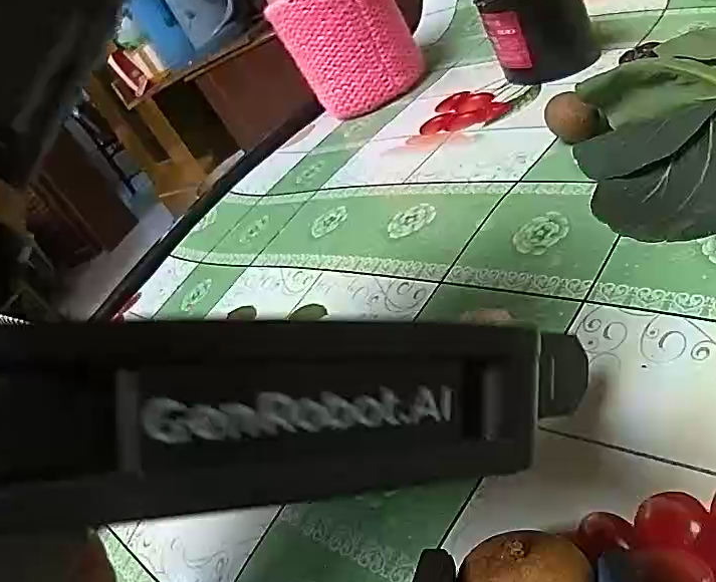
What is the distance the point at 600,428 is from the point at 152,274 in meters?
0.33

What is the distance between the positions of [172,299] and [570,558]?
0.984 feet

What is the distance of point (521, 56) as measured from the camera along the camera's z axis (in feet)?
1.04

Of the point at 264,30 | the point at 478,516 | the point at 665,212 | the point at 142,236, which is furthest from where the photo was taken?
the point at 142,236

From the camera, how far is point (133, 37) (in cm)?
172.6

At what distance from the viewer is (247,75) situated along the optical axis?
4.935ft

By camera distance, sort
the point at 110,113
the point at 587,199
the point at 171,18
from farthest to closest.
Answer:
the point at 110,113, the point at 171,18, the point at 587,199

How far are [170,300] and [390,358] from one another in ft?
1.02

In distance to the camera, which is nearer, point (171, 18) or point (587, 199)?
point (587, 199)

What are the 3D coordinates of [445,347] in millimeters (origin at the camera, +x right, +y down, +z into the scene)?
(10, 7, 71)

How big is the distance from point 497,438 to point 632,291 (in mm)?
119

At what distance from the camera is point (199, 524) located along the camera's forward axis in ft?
0.66

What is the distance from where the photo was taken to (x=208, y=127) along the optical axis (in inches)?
82.70

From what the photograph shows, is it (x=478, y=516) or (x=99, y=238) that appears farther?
(x=99, y=238)

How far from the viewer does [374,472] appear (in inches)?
2.62

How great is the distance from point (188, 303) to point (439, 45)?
0.946ft

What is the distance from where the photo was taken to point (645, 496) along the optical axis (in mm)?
122

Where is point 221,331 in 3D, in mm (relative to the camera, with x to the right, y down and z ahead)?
(-13, 4, 59)

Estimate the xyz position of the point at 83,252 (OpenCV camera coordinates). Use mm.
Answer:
(-1761, -312, 3700)

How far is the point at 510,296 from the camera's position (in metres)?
0.20

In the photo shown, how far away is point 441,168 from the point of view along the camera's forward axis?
0.966ft

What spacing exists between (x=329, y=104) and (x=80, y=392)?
0.40 meters

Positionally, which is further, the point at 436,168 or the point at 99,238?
the point at 99,238
